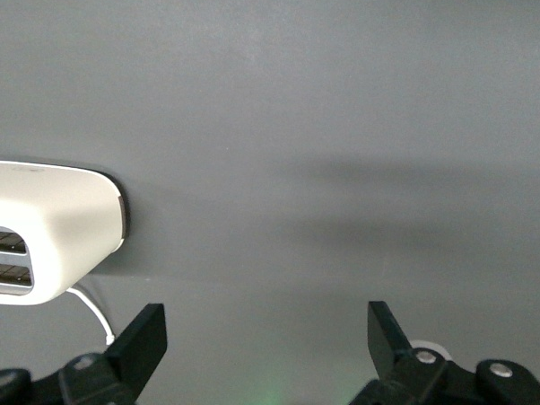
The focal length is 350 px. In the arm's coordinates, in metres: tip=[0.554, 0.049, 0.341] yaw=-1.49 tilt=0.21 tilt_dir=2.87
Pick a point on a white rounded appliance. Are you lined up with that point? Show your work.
White rounded appliance: at (63, 230)
Where the gripper would land: (299, 169)
Error right in the picture ≈ -0.262 m
Error up in the picture ≈ -0.037 m
Picture right, in the arm's axes = (cos(yaw), sin(yaw)) = (cos(-1.49), sin(-1.49)) = (0.081, -0.997)
Picture up, in the arm's axes = (-sin(yaw), cos(yaw)) = (0.997, 0.081)
Move = error right * picture right + error up * picture up = -0.262 * (0.081, -0.997) + (-0.037) * (0.997, 0.081) = (-0.058, 0.258) m
Goal = tip + move = (0.554, 0.049) + (-0.058, 0.258) = (0.496, 0.307) m
Distance to move = sqrt((-0.058)^2 + 0.258^2) = 0.264 m
Lined up (within 0.02 m)? 0.264 >= 0.02, so no
